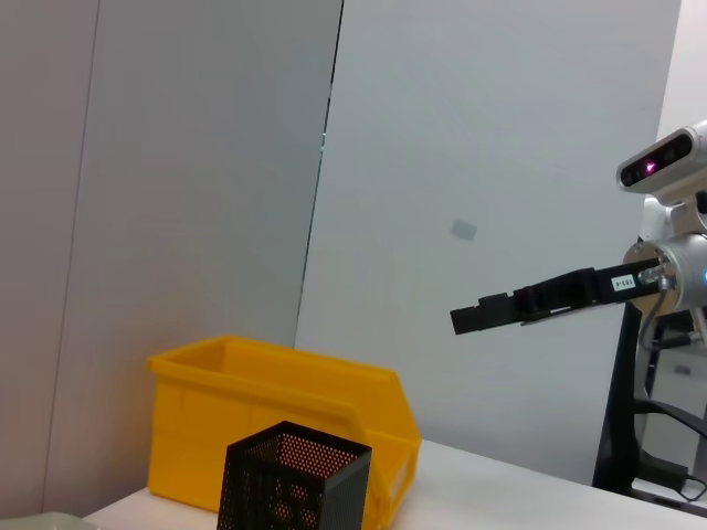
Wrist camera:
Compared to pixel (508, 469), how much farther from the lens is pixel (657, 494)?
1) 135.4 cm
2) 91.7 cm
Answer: 1) 135.4 cm
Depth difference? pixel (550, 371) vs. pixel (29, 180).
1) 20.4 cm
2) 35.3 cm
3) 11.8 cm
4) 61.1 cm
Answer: 2) 35.3 cm
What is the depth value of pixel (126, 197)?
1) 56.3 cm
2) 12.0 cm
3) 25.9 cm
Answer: 1) 56.3 cm
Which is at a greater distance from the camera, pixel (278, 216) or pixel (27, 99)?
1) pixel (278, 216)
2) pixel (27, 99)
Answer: 1) pixel (278, 216)
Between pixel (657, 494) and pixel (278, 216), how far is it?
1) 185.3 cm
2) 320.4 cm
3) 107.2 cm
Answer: 1) 185.3 cm
